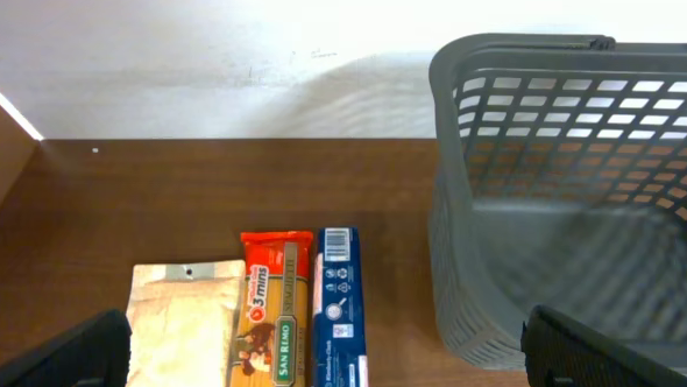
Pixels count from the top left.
In the comparison between the surface at x=595, y=118 and the surface at x=353, y=55, the closer to the camera is the surface at x=595, y=118.
The distance from the surface at x=595, y=118 to the surface at x=353, y=55 is 31.9 centimeters.
The surface at x=125, y=149 is at a depth of 66.2 centimeters.
Of the two, the surface at x=514, y=114 and the surface at x=418, y=222, the one nearest the camera is the surface at x=514, y=114.
The distance between the lens and the surface at x=226, y=353 is 45.3 centimeters.
The range from the camera to the surface at x=250, y=107 is 61.9 centimeters.
From the surface at x=250, y=107 to the surface at x=418, y=222 it is 32.6 centimeters.
